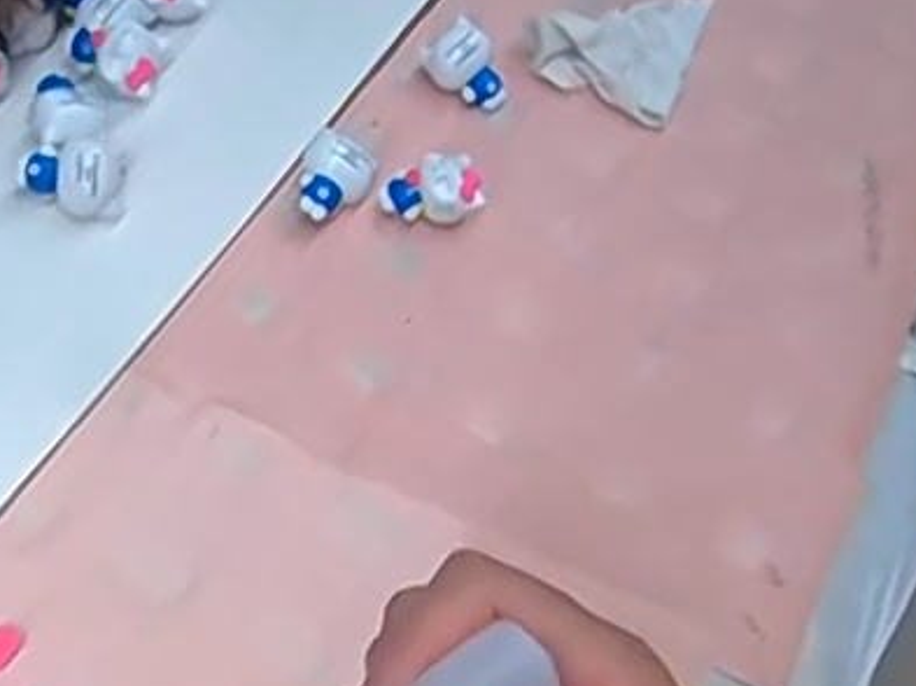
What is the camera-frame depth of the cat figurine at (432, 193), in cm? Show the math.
Opposite edges: (376, 195), (486, 195)
Physical size parallel to the image plane ≈ 3.9 cm
Size in the image = 486 - 376 = 110 px
Focal length ≈ 1330 px
Distance = focal length × physical size / size in the image = 1330 × 3.9 / 110 = 47.2 cm
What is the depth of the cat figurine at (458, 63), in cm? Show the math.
Opposite edges: (437, 37), (503, 104)
Physical size parallel to the image plane ≈ 3.6 cm
Size in the image = √((503 - 437)² + (104 - 37)²) = 94 px
Distance = focal length × physical size / size in the image = 1330 × 3.6 / 94 = 50.9 cm
